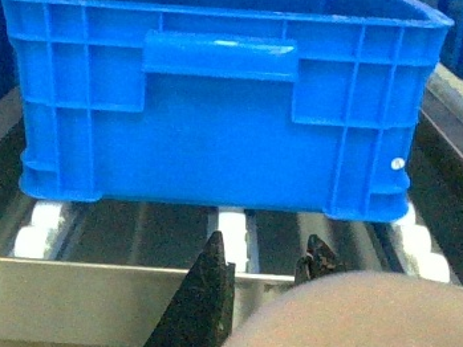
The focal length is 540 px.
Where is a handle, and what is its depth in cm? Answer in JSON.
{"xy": [171, 52], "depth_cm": 33.6}
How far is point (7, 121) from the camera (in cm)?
50.0
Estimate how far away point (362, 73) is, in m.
0.36
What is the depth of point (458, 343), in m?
0.07
